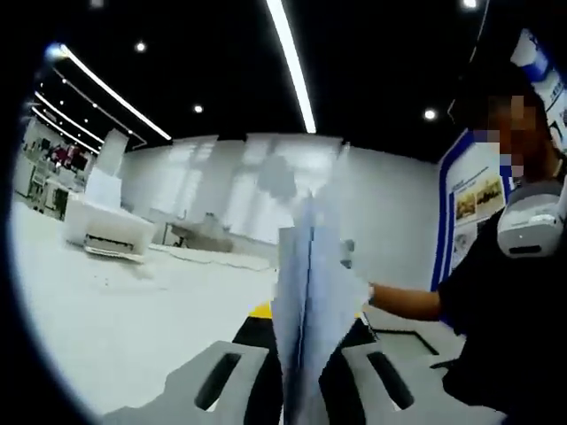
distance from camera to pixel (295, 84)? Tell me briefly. Maybe 172 cm.
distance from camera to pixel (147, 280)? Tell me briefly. Maybe 38 cm.
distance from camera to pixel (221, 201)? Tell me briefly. Maybe 290 cm.
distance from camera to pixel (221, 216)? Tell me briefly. Maybe 283 cm.
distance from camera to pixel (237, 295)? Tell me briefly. Maybe 57 cm.
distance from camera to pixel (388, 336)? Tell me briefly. Maybe 183 cm.
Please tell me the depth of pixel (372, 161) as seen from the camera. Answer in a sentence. It's about 255 cm away.
